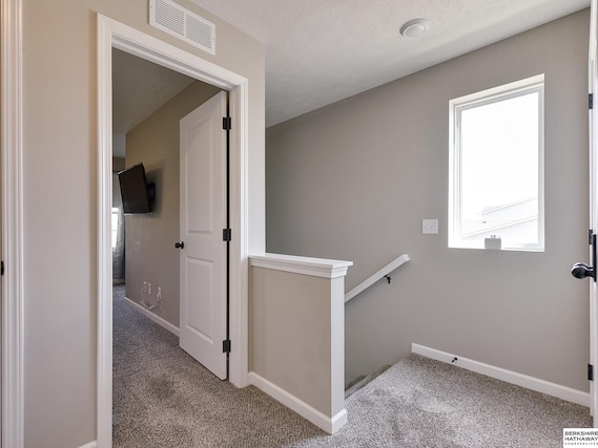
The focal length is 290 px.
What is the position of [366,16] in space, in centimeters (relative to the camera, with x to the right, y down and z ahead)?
(42, -130, 180)

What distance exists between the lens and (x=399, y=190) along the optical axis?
2.59 metres

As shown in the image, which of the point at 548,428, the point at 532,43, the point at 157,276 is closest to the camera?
the point at 548,428

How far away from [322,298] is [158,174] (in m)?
2.64

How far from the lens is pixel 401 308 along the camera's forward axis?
256 cm

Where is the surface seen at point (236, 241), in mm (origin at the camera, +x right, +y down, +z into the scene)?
(-427, 123, 1997)

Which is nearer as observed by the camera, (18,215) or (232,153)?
(18,215)

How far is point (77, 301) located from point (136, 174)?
8.16ft

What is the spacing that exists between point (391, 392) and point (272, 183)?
2991 mm

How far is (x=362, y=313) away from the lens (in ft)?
9.50

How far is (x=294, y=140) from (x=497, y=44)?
88.4 inches

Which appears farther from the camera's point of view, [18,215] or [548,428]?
[548,428]

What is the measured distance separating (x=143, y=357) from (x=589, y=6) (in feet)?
13.0

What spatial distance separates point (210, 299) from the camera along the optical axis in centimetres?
220

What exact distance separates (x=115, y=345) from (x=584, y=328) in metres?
3.59

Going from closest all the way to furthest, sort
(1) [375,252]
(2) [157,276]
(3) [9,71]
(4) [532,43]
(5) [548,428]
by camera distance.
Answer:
(3) [9,71], (5) [548,428], (4) [532,43], (1) [375,252], (2) [157,276]

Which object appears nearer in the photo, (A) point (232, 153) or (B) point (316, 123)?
(A) point (232, 153)

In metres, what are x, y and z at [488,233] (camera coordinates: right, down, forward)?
(1.44, 0.07, 2.17)

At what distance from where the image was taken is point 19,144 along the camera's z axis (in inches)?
47.0

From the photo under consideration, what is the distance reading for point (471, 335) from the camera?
2.16 metres

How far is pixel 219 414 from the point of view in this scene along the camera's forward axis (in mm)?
1684

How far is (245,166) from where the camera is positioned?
2.00 meters

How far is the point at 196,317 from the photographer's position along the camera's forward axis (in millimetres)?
2379
